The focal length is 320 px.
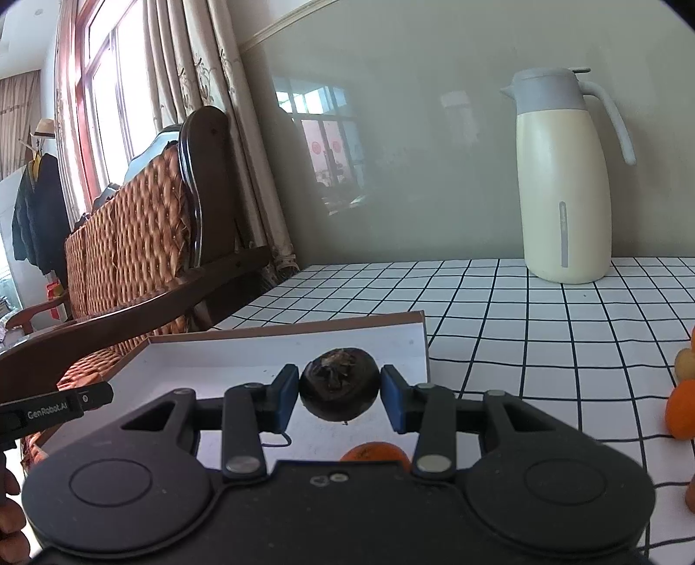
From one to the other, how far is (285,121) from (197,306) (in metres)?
0.421

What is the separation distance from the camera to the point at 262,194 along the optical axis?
26.09 inches

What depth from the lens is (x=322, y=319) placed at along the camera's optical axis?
421 millimetres

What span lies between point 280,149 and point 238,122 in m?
0.115

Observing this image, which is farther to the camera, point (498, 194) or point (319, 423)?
point (498, 194)

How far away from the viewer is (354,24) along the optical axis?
1.475 ft

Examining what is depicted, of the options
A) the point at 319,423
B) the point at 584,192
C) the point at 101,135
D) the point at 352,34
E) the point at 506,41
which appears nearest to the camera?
the point at 319,423

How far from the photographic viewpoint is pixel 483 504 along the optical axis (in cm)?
4.3

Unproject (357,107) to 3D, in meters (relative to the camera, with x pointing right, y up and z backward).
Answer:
(0.031, 0.345, -0.527)

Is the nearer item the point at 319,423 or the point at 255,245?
the point at 319,423

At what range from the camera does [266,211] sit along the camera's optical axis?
67.6 centimetres

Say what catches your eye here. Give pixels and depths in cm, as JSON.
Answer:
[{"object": "thermos jug", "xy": [560, 183], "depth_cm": 29.8}, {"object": "dark fruit", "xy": [339, 384], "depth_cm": 11.7}, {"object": "white tray", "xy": [209, 360], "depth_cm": 34.3}, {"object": "checked tablecloth", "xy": [521, 313], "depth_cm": 31.3}]

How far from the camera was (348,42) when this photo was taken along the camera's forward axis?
473mm

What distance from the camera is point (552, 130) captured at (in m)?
0.282

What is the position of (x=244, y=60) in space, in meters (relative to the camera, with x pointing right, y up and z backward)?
(-0.226, 0.551, -0.592)

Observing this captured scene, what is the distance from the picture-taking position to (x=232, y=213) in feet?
2.134

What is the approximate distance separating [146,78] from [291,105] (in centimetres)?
51.1

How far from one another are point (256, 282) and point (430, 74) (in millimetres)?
540
